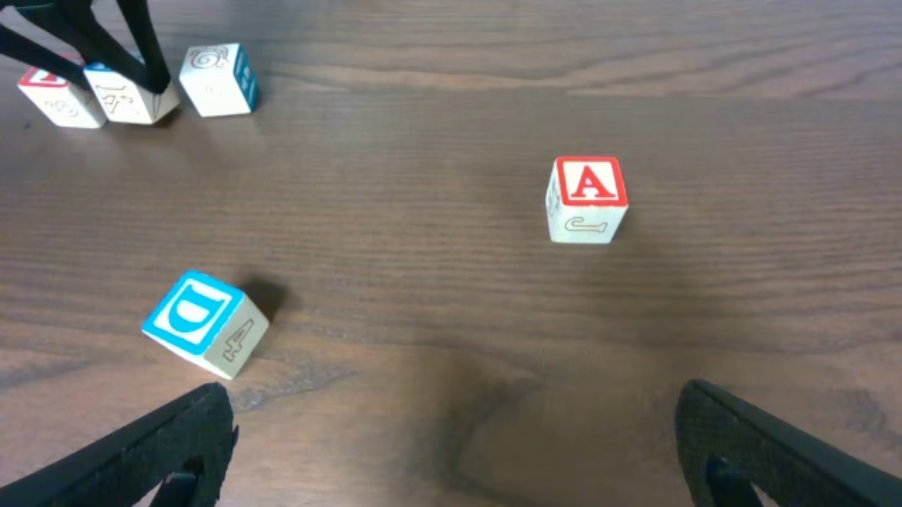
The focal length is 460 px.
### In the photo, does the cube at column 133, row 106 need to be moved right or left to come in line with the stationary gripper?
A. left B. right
B

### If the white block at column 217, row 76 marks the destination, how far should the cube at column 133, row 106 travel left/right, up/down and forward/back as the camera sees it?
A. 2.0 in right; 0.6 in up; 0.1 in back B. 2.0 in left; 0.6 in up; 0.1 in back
A

